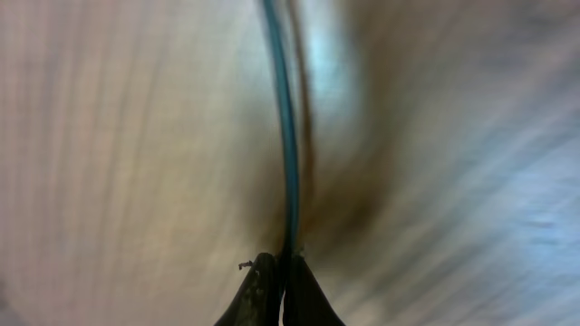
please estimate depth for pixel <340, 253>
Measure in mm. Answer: The camera is 99mm from pixel <340, 253>.
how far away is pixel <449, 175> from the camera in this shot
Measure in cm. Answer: Pixel <449, 175> sits about 7.9cm away.
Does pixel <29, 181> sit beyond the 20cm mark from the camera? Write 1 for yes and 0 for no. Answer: 0
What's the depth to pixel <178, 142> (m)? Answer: Its depth is about 0.099m.
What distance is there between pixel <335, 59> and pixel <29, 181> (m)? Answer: ~0.141m
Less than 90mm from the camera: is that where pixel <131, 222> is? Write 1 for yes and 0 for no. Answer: 0
